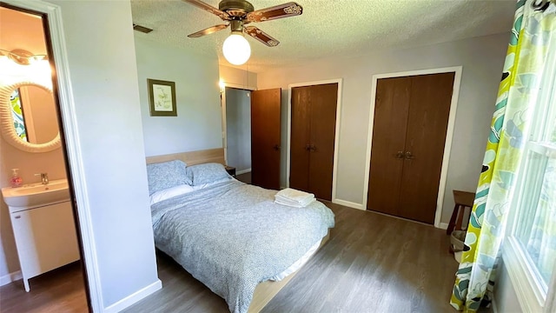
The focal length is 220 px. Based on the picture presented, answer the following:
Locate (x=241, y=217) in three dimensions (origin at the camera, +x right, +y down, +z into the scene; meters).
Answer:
(-0.34, 0.57, 2.05)

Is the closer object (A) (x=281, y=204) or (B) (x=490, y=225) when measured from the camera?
(B) (x=490, y=225)

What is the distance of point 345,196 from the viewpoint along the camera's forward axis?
3775mm

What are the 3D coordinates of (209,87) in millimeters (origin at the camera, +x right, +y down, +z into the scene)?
(-1044, -1057, 3391)

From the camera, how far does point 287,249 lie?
1776 mm

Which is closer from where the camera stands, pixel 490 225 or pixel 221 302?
pixel 490 225

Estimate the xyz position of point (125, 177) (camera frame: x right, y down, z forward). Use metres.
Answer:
(-1.10, 0.15, 1.60)

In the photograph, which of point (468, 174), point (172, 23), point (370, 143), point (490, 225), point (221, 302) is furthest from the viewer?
point (370, 143)

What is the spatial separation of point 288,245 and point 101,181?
4.68 feet

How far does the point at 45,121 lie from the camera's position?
215 centimetres

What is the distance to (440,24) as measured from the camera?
2227 millimetres

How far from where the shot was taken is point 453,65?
270 cm

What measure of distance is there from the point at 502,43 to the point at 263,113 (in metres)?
3.36

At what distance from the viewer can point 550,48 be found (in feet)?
4.19

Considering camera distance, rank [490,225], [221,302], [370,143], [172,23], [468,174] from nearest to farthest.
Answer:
[490,225], [221,302], [172,23], [468,174], [370,143]

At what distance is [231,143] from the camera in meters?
5.45

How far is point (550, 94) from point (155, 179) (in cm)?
333

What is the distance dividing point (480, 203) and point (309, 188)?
2.74m

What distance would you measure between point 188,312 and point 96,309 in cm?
63

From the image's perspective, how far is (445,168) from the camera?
9.47 feet

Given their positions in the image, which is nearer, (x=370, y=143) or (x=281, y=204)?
(x=281, y=204)

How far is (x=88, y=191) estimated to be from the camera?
1.44m

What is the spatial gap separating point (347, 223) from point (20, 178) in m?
3.54
